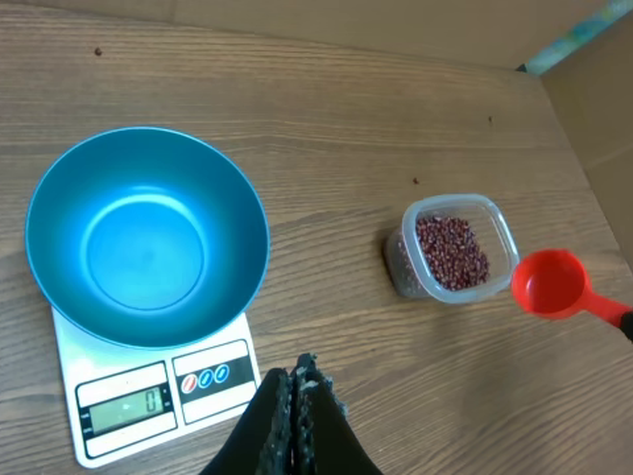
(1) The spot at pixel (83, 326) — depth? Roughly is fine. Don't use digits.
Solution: Twenty-six centimetres.
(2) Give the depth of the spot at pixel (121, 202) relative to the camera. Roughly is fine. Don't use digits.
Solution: Thirty-five centimetres.
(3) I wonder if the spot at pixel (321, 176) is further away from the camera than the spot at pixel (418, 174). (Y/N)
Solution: N.
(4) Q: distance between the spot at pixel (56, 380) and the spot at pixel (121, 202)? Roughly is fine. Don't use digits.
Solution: Fifteen centimetres.
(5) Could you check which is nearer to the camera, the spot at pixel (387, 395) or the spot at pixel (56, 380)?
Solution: The spot at pixel (56, 380).
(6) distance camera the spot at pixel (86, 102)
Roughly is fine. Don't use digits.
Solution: Forty-one centimetres.
